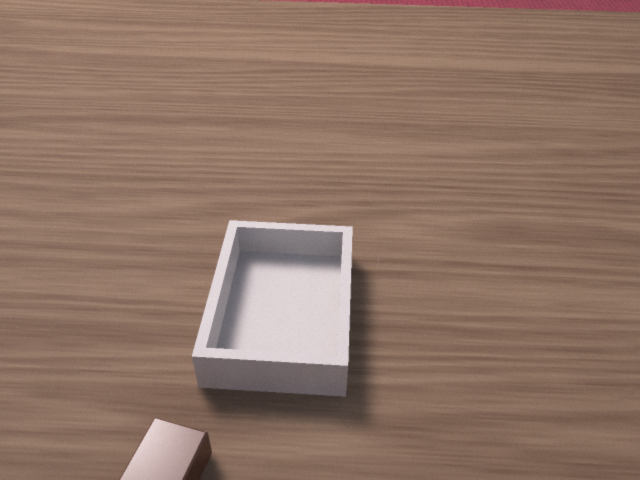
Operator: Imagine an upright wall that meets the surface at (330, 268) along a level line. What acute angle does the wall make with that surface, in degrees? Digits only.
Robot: 90
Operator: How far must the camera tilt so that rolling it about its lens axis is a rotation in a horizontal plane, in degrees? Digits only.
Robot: 48
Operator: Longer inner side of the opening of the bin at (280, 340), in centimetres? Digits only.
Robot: 7
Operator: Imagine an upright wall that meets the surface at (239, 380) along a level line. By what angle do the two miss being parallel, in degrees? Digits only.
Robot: 0
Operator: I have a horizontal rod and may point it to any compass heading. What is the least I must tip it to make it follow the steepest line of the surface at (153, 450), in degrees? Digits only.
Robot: 0
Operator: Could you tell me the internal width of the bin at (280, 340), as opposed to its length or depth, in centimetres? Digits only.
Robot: 5
